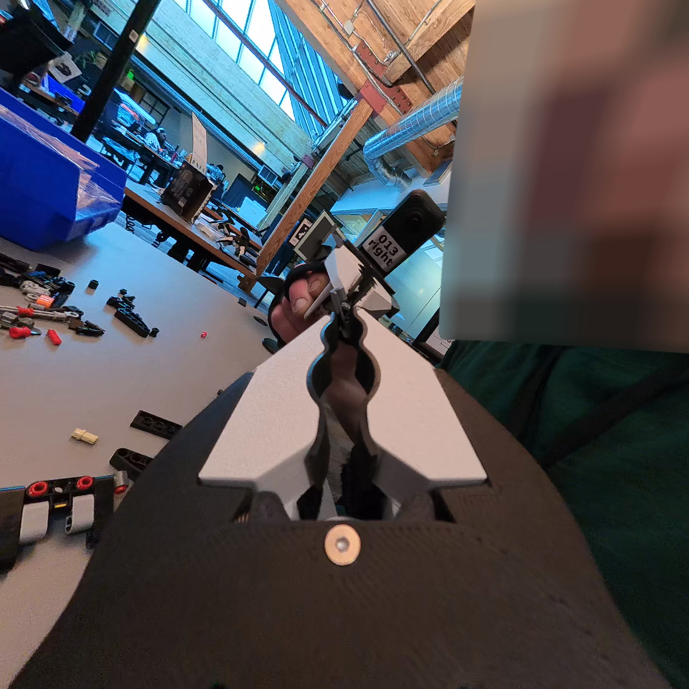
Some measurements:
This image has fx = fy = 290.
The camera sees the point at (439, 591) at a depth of 4.4 centimetres.
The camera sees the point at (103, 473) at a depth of 16.3 centimetres.
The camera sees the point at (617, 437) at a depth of 20.8 centimetres.
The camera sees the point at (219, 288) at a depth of 62.9 centimetres.
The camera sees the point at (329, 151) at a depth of 367.3 centimetres.
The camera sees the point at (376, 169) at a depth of 445.2 centimetres.
